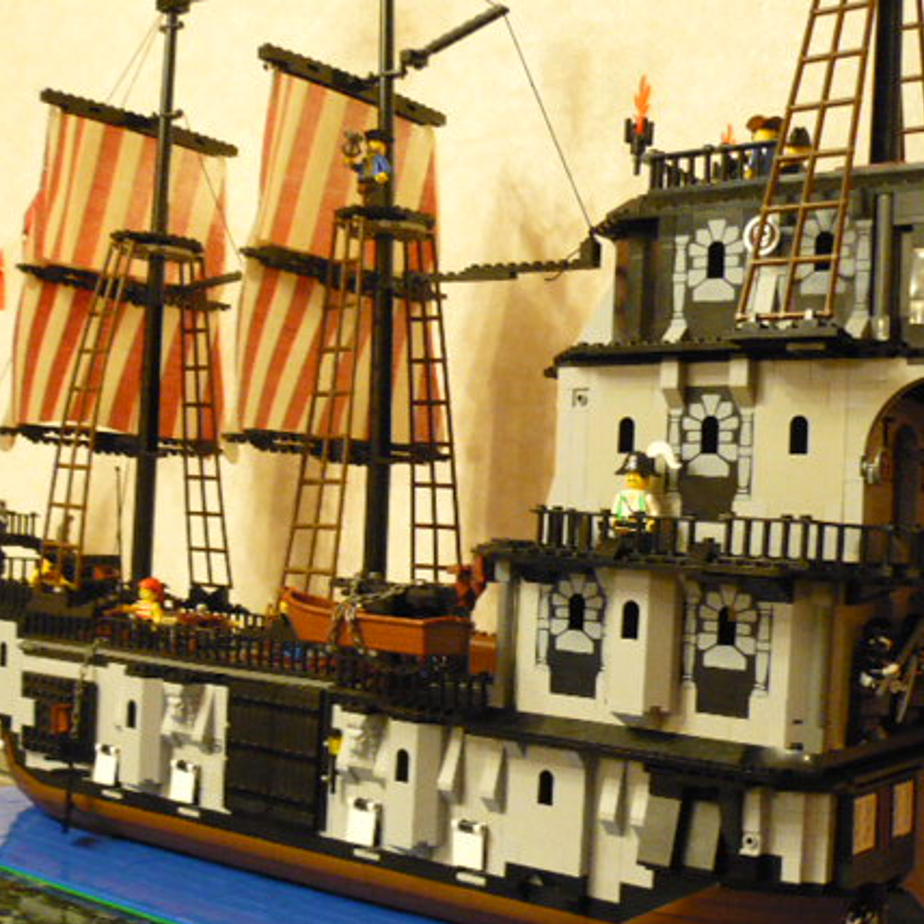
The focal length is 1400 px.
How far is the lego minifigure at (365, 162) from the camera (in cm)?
76.4
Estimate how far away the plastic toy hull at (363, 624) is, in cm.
71.1
